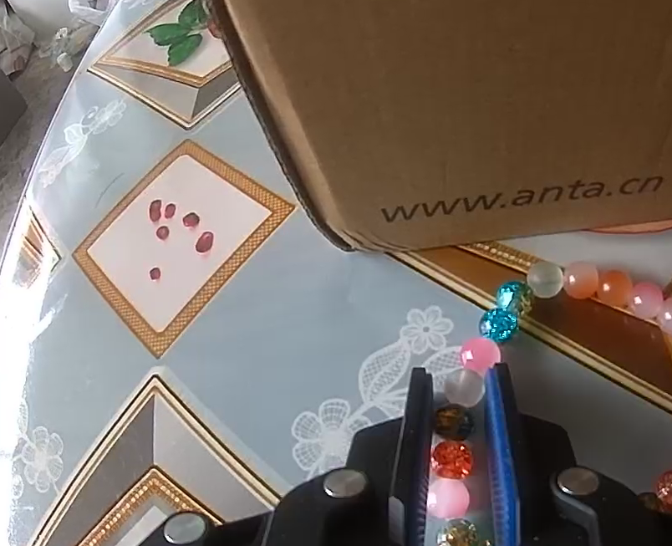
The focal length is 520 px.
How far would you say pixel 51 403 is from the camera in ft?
0.524

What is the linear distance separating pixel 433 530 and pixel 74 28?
1817mm

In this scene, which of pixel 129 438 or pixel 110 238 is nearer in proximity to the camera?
pixel 129 438

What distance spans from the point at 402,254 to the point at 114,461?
11.1cm

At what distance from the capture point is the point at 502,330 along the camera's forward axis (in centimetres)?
12.5

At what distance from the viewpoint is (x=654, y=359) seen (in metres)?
0.114

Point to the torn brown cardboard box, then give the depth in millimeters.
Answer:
[618, 51], 81 millimeters

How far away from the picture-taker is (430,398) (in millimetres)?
108

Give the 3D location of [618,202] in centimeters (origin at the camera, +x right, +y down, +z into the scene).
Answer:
(7.7, -2.0, 12.5)

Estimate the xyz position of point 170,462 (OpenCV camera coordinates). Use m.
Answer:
(-0.050, 0.054, 0.138)

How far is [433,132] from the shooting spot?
105 millimetres

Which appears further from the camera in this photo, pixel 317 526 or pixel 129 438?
pixel 129 438

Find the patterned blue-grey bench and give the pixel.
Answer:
(134, 369)

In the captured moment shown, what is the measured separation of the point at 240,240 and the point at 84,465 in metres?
0.092

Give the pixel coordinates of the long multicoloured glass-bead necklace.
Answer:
(606, 285)

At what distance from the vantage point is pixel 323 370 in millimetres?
140

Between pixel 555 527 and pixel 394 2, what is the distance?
8.9 centimetres

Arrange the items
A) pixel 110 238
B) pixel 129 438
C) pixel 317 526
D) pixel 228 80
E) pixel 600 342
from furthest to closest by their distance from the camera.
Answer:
1. pixel 228 80
2. pixel 110 238
3. pixel 129 438
4. pixel 600 342
5. pixel 317 526

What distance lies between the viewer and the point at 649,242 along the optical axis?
0.130 m

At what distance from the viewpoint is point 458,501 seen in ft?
0.363
